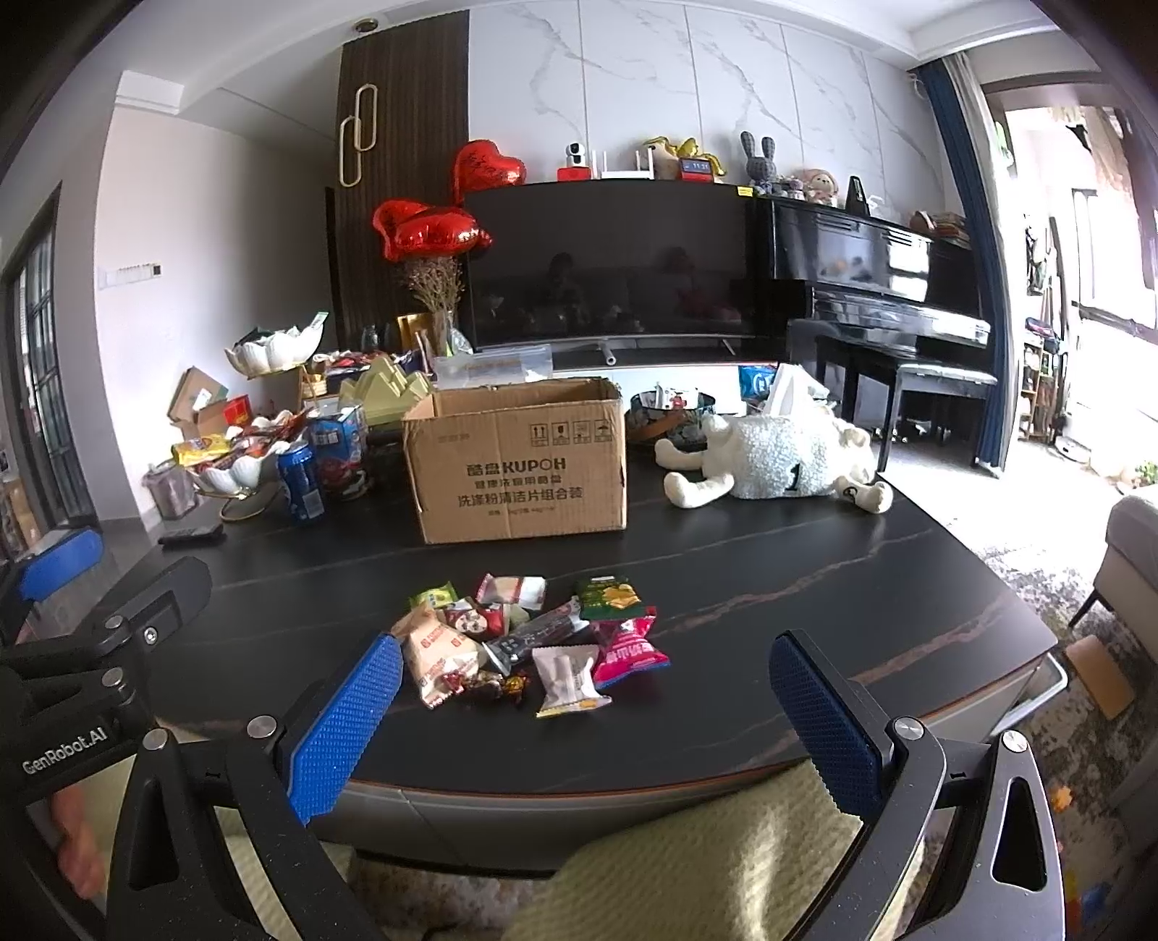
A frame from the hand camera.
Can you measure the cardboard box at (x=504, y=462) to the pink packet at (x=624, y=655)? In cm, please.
23.9 cm

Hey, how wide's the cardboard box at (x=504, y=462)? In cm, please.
23.0 cm

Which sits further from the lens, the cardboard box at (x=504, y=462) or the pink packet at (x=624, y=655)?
the cardboard box

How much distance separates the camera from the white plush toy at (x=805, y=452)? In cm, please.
52.6 cm

